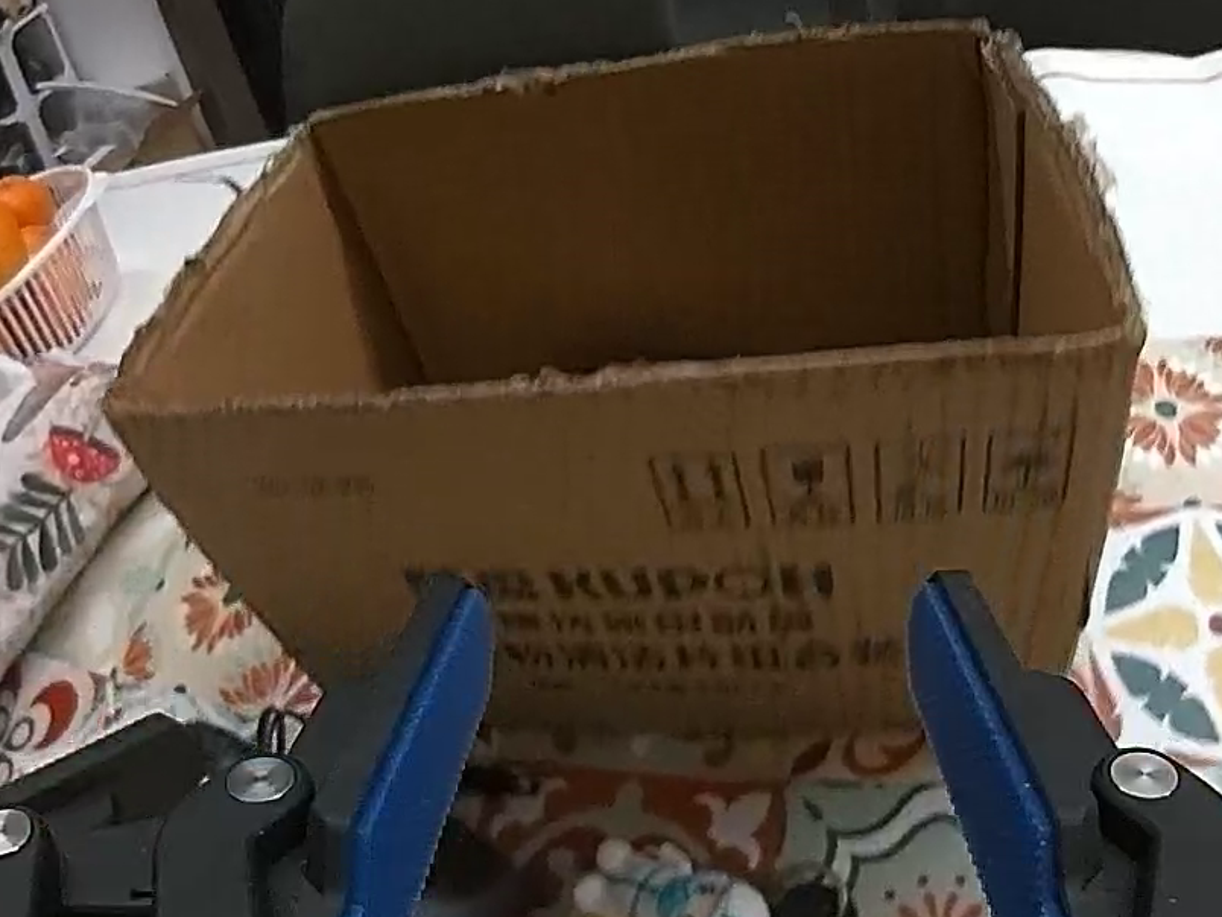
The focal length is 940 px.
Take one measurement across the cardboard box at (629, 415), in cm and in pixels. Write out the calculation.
Physical span ≈ 19.9 cm
Opposite edges: (598, 66), (658, 727)
Span in the image = √((658 − 598)² + (727 − 66)²) = 664 px
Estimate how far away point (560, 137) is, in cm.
29.5
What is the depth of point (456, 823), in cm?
23.0
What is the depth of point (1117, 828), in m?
0.073
